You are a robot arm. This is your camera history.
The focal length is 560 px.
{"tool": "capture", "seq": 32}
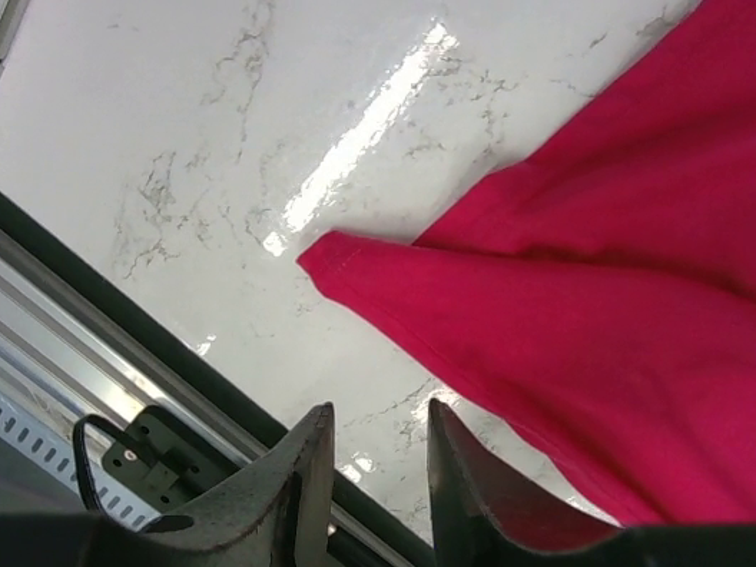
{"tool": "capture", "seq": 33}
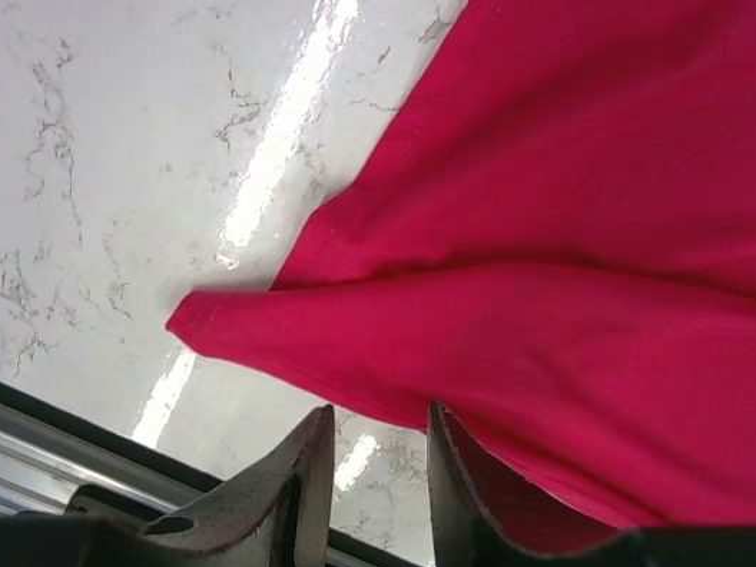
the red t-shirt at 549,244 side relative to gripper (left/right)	Right.
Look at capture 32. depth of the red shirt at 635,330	0.278 m.
